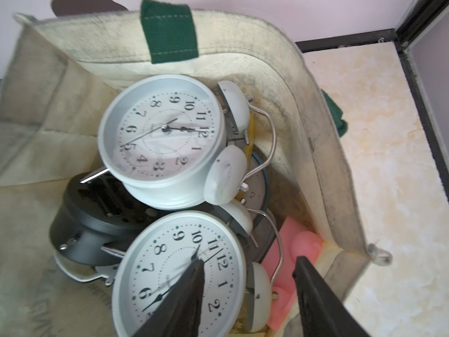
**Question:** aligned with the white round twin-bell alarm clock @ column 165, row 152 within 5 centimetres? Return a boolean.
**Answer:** false

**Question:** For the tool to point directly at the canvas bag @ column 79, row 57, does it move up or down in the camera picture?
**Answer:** up

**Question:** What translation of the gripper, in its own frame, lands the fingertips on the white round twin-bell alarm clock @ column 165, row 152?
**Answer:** 6.5 centimetres left, 2.9 centimetres up, 6.9 centimetres forward

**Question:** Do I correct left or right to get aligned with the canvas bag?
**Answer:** left

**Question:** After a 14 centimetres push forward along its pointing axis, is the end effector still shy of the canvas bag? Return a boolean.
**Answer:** false

